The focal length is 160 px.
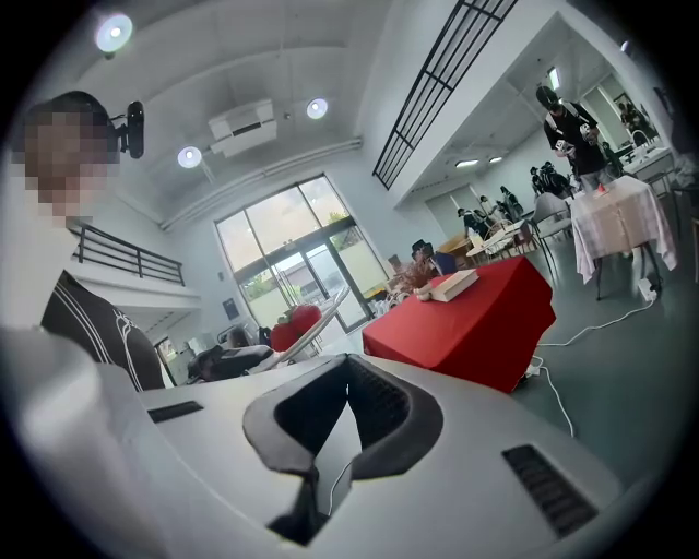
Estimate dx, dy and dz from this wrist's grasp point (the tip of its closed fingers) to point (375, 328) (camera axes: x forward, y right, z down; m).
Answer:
(0.800, 0.148, 0.239)

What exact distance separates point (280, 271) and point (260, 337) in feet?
5.402

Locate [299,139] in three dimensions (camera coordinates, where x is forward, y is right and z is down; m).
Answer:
(3.787, -1.435, -3.914)

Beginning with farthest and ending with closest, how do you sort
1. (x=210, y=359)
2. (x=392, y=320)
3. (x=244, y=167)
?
(x=244, y=167)
(x=392, y=320)
(x=210, y=359)

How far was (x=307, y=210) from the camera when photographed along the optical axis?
168.86 inches

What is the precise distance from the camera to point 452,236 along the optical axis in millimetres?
4656

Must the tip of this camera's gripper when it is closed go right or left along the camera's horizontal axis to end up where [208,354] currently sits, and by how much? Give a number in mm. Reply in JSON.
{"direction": "left", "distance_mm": 227}

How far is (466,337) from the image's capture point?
1.284 ft

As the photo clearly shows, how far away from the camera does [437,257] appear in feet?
6.787

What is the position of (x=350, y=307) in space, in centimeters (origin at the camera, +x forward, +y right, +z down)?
(411.2, -0.7, 77.4)

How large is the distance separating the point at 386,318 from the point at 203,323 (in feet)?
13.892

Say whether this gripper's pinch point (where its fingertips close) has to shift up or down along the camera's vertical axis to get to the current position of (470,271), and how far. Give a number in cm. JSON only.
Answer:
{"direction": "up", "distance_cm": 7.9}

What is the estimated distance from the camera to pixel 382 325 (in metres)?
0.873

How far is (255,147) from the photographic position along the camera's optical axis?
128.43 inches

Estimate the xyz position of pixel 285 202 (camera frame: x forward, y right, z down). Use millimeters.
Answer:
(4210, -1803, -2071)

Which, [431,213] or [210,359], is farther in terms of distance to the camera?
[431,213]

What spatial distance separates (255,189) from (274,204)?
0.733 metres

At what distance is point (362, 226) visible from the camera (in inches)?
166.42

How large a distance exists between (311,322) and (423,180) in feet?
16.833

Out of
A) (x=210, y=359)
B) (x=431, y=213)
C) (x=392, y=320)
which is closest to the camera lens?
(x=210, y=359)

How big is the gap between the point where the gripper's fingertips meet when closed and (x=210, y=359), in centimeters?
24.9

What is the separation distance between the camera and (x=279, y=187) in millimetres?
4116

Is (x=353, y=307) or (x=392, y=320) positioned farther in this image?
(x=353, y=307)

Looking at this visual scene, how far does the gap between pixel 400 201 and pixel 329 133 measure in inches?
117.82

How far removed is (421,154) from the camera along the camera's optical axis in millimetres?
2808

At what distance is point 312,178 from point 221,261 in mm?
3415

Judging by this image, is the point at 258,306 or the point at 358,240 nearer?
the point at 258,306
